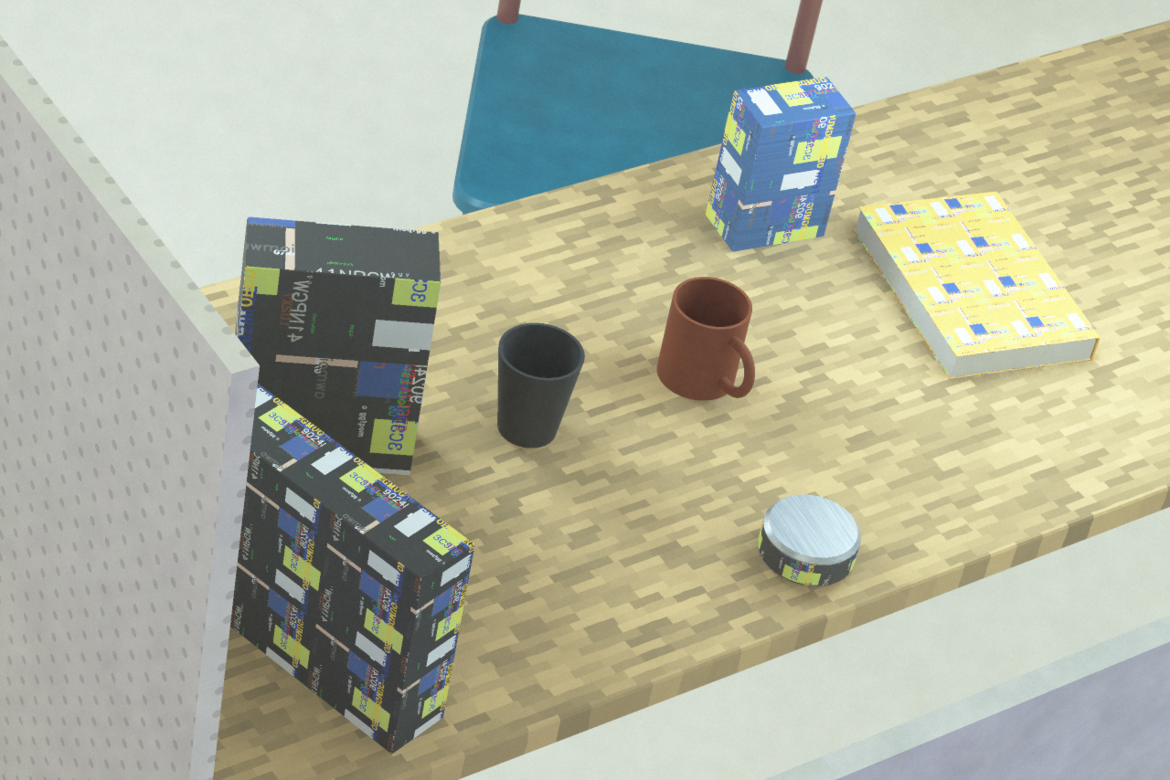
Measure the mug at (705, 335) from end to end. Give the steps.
Real span ≈ 11.2 cm
Endpoints: (705, 277), (705, 400)
Span in the image = 400 - 277 = 123 px
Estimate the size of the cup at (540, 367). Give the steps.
Real span ≈ 10.8 cm
Endpoints: (539, 447), (542, 324)
Span in the image = √((542 - 539)² + (447 - 324)²) = 123 px
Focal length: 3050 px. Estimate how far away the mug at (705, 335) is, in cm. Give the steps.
Depth = focal length × real span / span in the image = 3050 × 11.2 / 123 = 277.7 cm
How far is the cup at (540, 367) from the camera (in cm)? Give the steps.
Depth = focal length × real span / span in the image = 3050 × 10.8 / 123 = 267.8 cm
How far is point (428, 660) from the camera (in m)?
2.34
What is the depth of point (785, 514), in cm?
260.9
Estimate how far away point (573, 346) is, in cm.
265.6
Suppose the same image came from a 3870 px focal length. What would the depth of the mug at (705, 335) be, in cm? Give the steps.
Depth = focal length × real span / span in the image = 3870 × 11.2 / 123 = 352.4 cm
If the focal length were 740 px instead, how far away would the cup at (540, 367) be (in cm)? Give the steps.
Depth = focal length × real span / span in the image = 740 × 10.8 / 123 = 65.0 cm
